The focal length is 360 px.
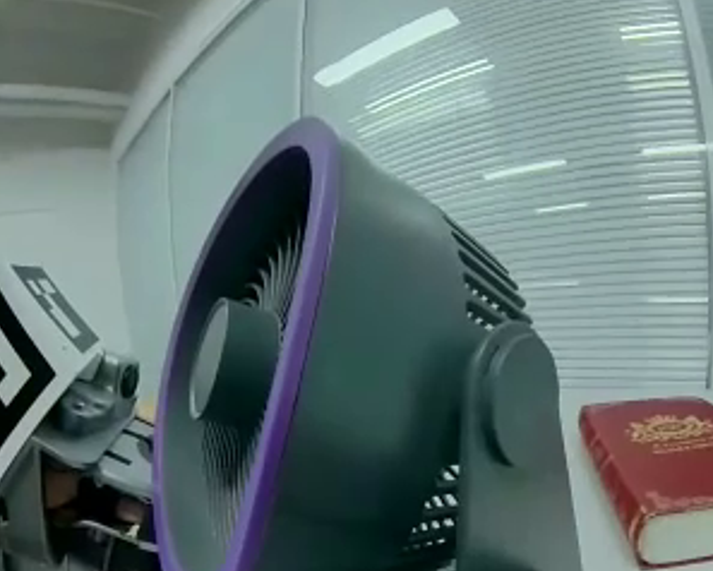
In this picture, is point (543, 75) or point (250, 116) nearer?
point (543, 75)

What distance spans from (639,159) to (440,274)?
77.0 cm

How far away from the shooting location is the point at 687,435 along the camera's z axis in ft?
0.764

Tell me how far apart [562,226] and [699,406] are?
0.498 meters

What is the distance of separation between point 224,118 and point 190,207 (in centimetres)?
43.2

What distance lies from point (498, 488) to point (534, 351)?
0.040 metres

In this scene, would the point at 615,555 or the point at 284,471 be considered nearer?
the point at 284,471

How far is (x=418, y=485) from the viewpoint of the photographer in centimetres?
8.0

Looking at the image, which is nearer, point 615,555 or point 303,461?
point 303,461

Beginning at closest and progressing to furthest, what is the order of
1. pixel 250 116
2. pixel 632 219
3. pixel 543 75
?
1. pixel 632 219
2. pixel 543 75
3. pixel 250 116

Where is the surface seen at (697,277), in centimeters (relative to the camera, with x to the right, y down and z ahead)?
(62.8, -6.6, 50.6)

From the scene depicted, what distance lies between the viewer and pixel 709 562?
11.5 centimetres

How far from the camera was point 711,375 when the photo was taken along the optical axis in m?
0.454

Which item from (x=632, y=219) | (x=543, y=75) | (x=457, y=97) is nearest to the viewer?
(x=632, y=219)

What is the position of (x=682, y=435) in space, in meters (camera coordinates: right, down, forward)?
(0.315, 0.133, 0.236)

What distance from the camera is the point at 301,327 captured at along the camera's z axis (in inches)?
3.04

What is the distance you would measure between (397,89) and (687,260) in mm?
861

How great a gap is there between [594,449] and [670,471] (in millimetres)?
108

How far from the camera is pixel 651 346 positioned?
55.7 centimetres

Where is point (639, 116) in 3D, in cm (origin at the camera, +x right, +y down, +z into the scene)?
(52.6, -39.5, 60.2)

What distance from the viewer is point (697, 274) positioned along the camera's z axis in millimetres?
506

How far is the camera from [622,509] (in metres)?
0.176

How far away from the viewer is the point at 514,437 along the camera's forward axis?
8.1 cm
